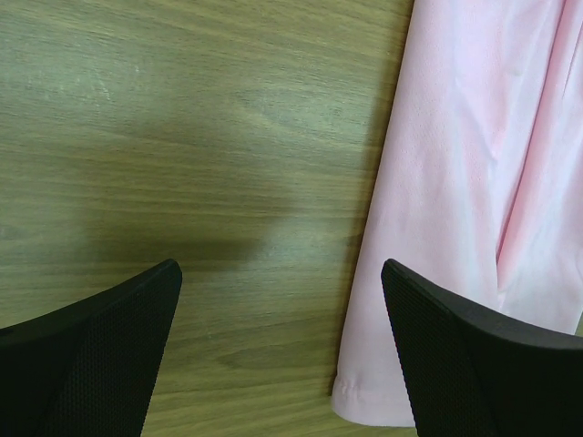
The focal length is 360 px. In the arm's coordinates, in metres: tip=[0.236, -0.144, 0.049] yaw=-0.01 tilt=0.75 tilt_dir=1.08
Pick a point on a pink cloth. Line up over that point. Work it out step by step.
Pink cloth: pixel (476, 207)
Where the gripper would land: (253, 245)
Error right in the image ≈ 0.155 m
Error up in the image ≈ 0.008 m
Image right, in the arm's axes = (cos(yaw), sin(yaw)) = (cos(-0.01), sin(-0.01)) = (1.000, -0.010)
Image up, in the arm's axes = (-sin(yaw), cos(yaw)) = (0.010, 1.000)
Move = error right × image right + error up × image up = 0.155 × (1.000, -0.010) + 0.008 × (0.010, 1.000) = (0.155, 0.006) m
New position = tip + move = (0.236, -0.144) + (0.155, 0.006) = (0.391, -0.138) m
Length of the move = √(0.155² + 0.006²) = 0.155 m
Lined up before the move (within 0.02 m)? 0.155 ≥ 0.02, so no
